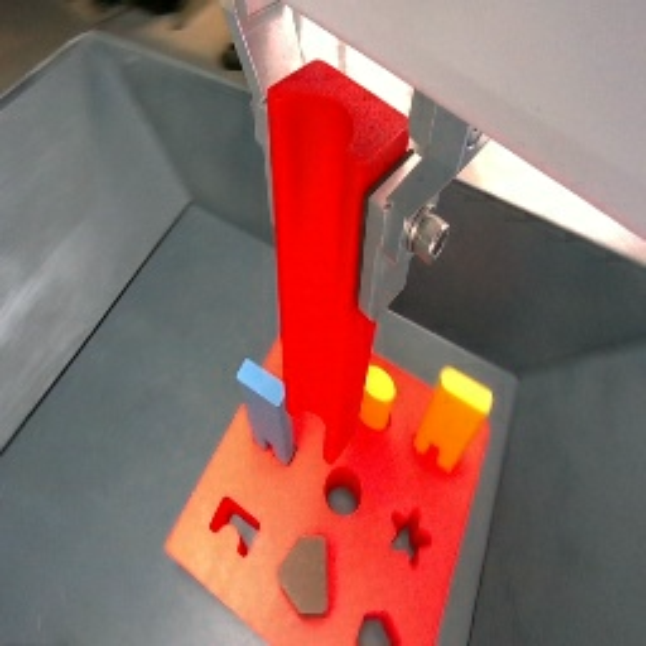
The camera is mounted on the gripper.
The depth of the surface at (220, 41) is 27.4 inches.
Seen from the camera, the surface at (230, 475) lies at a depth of 14.8 inches.
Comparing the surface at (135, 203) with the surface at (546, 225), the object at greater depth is the surface at (135, 203).
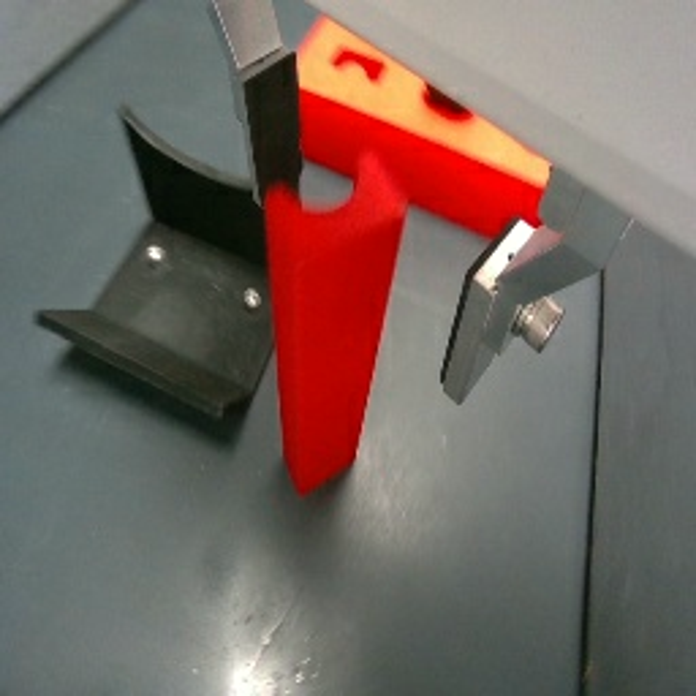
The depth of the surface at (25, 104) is 14.6 inches.
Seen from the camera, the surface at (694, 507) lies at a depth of 8.2 inches.
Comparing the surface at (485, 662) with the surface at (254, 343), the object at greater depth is the surface at (254, 343).
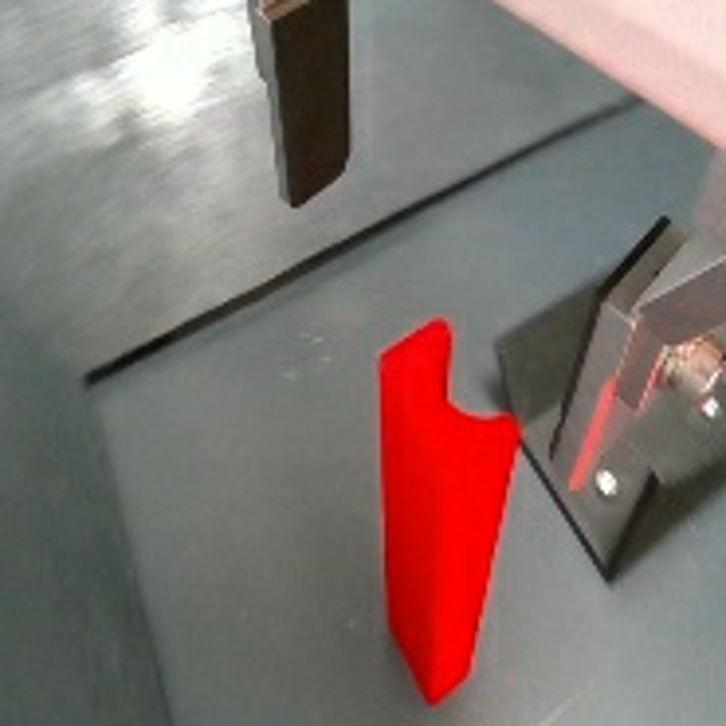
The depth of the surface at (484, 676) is 10.9 inches.
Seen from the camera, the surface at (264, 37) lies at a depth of 5.2 inches.
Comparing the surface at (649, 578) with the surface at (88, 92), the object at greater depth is the surface at (88, 92).
